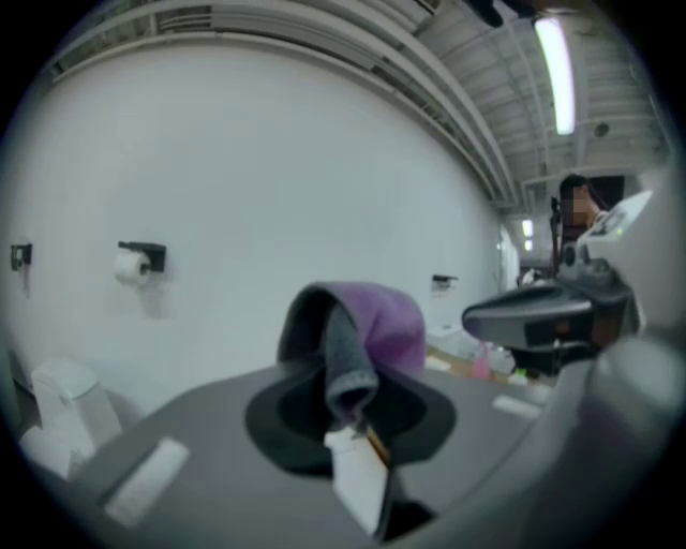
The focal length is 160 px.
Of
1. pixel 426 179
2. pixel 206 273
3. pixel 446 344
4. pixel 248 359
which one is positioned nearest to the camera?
pixel 206 273

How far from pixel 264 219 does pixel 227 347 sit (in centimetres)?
54.9

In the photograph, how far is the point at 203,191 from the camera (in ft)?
1.540

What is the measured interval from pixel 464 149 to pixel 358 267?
1.902 m

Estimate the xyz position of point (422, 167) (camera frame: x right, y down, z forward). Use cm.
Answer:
(63.9, -87.4, 109.7)

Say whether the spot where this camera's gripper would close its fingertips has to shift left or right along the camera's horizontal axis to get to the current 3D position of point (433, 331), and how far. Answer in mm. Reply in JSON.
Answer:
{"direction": "right", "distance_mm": 564}

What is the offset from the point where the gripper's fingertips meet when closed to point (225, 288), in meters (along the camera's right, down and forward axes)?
(-0.466, 0.001, 0.432)

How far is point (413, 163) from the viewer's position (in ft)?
3.405

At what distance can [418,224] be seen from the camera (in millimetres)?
1063

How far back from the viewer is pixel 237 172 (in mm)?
526

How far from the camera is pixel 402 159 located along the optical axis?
3.210 ft

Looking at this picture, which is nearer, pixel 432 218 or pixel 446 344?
pixel 446 344

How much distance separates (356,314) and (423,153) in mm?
1628

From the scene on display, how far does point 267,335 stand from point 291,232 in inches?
17.69

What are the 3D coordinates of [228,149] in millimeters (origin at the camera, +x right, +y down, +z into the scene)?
(-489, -532, 493)

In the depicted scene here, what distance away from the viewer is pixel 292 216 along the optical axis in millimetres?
654

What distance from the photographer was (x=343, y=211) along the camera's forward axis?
77.1cm

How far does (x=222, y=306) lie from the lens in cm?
53.6

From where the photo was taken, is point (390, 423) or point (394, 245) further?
point (394, 245)

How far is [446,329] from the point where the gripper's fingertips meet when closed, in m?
1.131

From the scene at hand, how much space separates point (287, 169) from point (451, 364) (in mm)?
1203

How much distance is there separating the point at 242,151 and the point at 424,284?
1.332 meters

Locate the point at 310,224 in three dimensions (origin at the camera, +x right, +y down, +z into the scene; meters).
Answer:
(-0.152, -0.225, 0.695)

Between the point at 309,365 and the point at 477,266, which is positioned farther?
the point at 477,266

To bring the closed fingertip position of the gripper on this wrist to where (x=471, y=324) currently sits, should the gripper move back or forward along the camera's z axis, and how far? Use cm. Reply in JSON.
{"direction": "forward", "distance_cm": 2.0}

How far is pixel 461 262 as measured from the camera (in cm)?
145.0

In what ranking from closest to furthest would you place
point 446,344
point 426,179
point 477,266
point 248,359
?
point 248,359 → point 446,344 → point 426,179 → point 477,266
